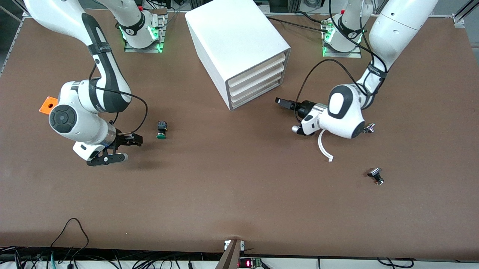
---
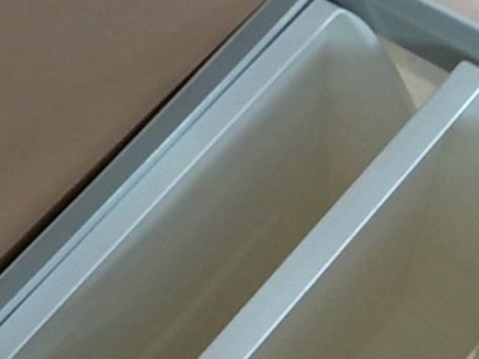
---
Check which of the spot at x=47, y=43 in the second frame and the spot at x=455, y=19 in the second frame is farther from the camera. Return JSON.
{"estimate": "spot at x=455, y=19 in the second frame"}

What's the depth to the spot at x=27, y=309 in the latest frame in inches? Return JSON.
{"estimate_in": 10.3}

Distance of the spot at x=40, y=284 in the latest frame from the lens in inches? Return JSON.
{"estimate_in": 10.4}

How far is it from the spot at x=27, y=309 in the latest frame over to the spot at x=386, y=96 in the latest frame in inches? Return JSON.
{"estimate_in": 7.1}

